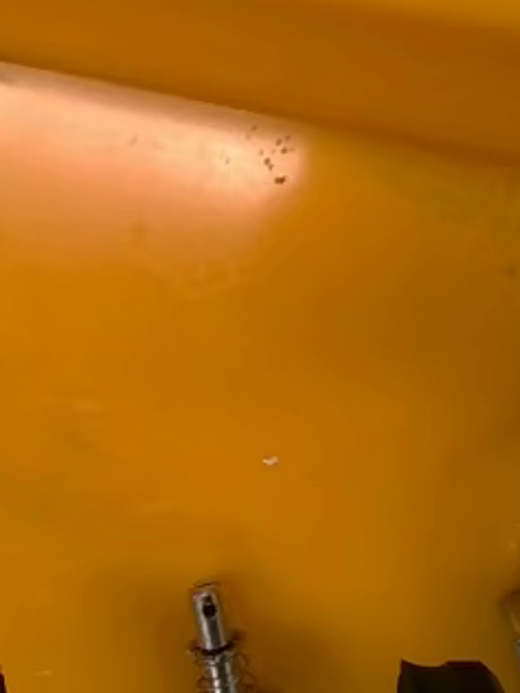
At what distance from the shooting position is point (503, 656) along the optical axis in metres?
0.14

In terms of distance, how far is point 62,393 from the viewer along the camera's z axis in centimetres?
14.4

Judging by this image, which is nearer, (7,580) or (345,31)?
(345,31)

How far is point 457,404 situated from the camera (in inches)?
5.44

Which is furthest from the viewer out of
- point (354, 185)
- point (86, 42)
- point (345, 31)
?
point (354, 185)

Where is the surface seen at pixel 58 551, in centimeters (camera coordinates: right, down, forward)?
(-3.4, 3.5, 14.8)

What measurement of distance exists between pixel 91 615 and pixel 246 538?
3.1cm

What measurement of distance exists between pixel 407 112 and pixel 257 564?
76mm

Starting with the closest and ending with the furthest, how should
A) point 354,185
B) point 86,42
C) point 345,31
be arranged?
point 345,31
point 86,42
point 354,185

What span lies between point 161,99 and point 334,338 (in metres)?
0.05

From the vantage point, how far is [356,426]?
0.14 meters

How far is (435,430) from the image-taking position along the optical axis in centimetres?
13.9

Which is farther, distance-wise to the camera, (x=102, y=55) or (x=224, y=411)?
(x=224, y=411)

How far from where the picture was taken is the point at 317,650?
146 mm

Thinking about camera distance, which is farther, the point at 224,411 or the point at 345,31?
the point at 224,411

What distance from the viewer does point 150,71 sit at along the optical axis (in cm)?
12.0

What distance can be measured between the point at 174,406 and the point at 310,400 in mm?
22

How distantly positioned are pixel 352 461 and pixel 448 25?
0.266ft

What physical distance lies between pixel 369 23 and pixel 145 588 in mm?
103

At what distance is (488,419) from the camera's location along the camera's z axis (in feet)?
0.45

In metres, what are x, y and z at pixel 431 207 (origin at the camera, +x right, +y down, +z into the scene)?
(0.026, -0.022, 0.135)

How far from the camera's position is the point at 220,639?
0.14 meters

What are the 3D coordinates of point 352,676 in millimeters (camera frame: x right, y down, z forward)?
(15, 54, 146)
